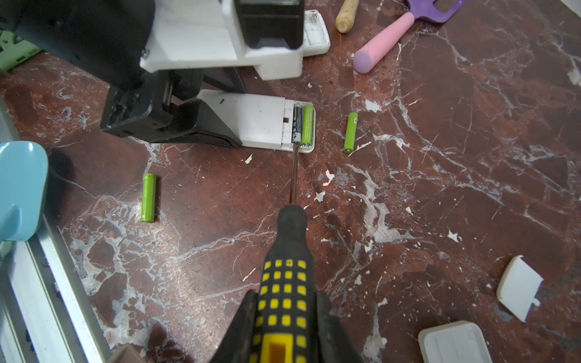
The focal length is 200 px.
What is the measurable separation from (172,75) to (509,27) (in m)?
0.447

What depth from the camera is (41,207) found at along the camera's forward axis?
180 mm

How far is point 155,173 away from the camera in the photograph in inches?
8.20

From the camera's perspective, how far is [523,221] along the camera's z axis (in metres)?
0.220

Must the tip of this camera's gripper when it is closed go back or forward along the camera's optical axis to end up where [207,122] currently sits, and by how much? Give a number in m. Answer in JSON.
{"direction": "forward", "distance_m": 0.052}

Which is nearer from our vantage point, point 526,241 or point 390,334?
point 390,334

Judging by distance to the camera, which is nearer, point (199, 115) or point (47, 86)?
point (199, 115)

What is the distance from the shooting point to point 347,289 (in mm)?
192

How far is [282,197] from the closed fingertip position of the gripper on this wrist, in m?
0.122

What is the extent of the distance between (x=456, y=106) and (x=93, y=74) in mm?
352

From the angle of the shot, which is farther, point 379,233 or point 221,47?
point 379,233

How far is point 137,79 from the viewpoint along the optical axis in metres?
0.126

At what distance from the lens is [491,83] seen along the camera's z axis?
26.4 centimetres

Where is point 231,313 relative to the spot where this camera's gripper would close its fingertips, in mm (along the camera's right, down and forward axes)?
(-44, 57, 87)

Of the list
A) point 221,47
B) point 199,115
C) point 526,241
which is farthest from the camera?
point 526,241

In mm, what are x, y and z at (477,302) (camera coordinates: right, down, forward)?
(187, 108, 197)

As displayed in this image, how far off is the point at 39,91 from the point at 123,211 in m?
0.165

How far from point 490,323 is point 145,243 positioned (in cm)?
33.2

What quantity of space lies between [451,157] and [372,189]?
0.343 ft

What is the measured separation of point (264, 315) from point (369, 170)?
0.193 meters

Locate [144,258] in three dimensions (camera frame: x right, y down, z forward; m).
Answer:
(-0.126, 0.065, 0.188)

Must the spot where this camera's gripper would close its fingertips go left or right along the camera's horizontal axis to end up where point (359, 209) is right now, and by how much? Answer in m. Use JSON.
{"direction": "right", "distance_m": 0.080}

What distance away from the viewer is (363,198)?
8.49 inches

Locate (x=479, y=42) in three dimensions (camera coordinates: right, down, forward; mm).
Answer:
(270, -181, 281)

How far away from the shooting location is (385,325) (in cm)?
18.7

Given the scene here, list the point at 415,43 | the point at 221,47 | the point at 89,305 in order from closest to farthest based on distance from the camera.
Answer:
the point at 221,47 < the point at 89,305 < the point at 415,43

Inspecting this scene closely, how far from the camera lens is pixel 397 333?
18.6cm
